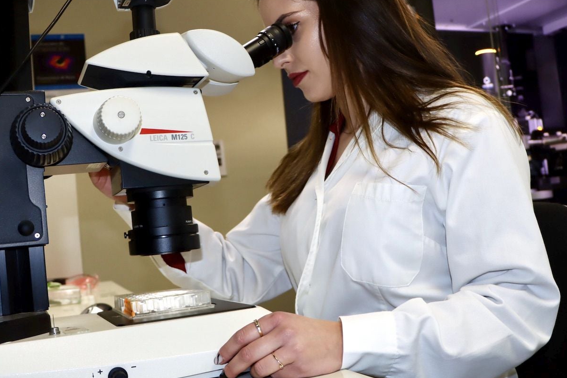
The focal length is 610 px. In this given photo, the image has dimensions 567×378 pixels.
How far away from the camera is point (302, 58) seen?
3.61 feet

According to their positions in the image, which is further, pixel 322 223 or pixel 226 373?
pixel 322 223

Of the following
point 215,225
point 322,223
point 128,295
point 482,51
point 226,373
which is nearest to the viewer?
point 226,373

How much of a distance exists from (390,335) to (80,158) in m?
0.43

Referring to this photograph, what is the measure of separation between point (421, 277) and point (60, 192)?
6.39ft

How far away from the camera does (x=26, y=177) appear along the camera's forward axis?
0.75m

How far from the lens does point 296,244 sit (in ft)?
3.75

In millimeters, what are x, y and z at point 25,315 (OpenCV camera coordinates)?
(-308, 151, 758)

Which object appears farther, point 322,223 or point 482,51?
point 482,51

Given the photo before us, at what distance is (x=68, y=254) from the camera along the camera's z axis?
8.55 feet

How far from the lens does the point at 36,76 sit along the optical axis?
11.2ft

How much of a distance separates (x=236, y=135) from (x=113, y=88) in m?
2.96

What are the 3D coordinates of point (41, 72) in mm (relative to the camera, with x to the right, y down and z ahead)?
(-1314, -636, 3397)

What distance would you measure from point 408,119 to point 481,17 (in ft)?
4.42

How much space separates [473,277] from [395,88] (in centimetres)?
35

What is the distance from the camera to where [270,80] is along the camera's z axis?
3.82 metres

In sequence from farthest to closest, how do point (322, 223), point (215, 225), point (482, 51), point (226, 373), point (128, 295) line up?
point (215, 225)
point (482, 51)
point (322, 223)
point (128, 295)
point (226, 373)

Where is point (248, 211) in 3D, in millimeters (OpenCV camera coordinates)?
(-210, 134, 3711)

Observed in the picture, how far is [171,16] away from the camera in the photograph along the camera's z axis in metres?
3.61

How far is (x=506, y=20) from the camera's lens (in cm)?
226

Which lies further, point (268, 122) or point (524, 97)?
point (268, 122)

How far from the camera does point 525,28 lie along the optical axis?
92.3 inches

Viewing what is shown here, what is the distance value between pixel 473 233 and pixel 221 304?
1.20 ft
